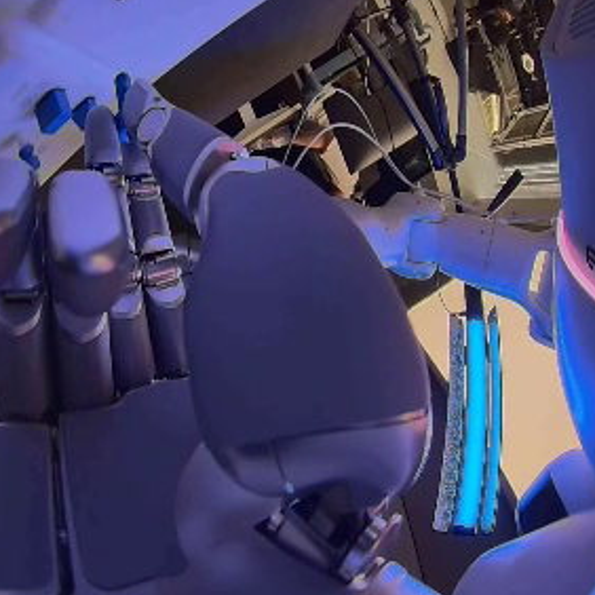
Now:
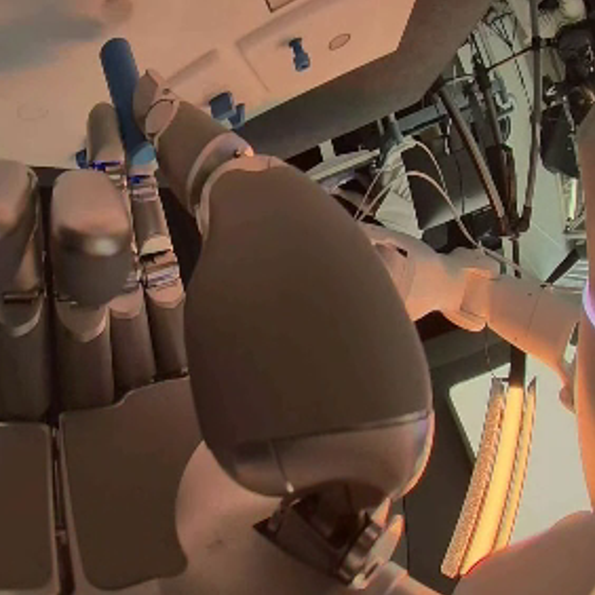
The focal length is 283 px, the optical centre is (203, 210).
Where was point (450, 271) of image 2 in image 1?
[391, 222]
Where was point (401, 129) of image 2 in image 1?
[319, 79]
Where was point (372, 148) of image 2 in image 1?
[292, 103]
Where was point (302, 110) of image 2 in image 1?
[191, 82]
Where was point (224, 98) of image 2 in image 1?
[53, 98]
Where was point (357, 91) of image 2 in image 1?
[256, 46]
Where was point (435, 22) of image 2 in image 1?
out of view
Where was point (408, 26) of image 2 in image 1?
out of view
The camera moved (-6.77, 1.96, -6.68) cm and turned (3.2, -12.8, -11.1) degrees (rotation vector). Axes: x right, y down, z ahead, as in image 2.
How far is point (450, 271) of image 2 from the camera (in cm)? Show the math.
In image 1: (391, 222)
Lens distortion: too large to triangulate
Depth by eye ≈ 35.8 cm
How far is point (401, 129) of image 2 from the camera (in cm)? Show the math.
In image 1: (319, 79)
Lens distortion: too large to triangulate
Depth by eye ≈ 114.6 cm
